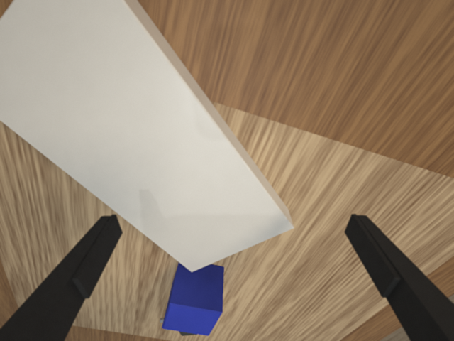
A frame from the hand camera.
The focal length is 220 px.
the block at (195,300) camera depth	171mm
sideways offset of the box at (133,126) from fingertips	left by 50mm
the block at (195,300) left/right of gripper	left
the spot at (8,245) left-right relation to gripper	left
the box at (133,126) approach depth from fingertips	32mm
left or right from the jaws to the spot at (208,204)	left
